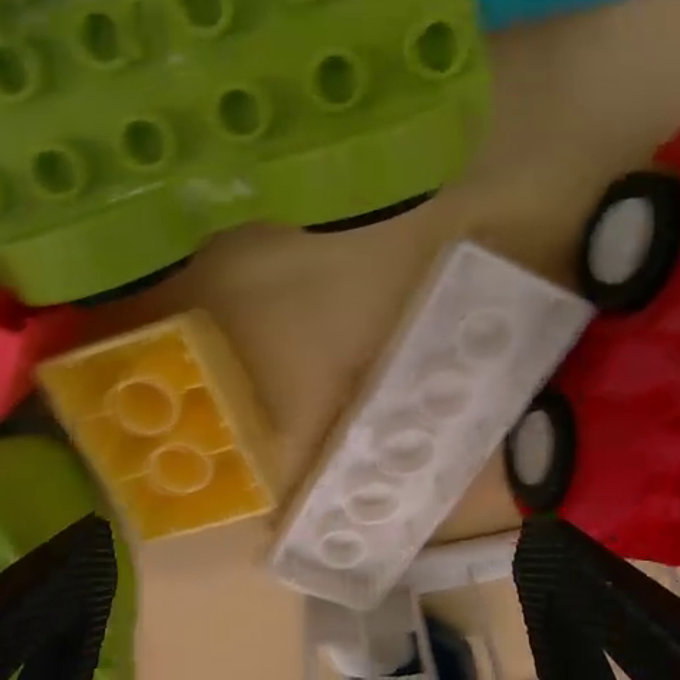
(1) Camera view: the yellow two-stud brick seen at <161, 423> left or right of the gripper?
Solution: left
(2) Camera view: the long white brick seen at <424, 423> left or right of the gripper?
Solution: right
(3) What depth does the camera see the long white brick seen at <424, 423> at (inches)? Digits only.
Solution: 5.0
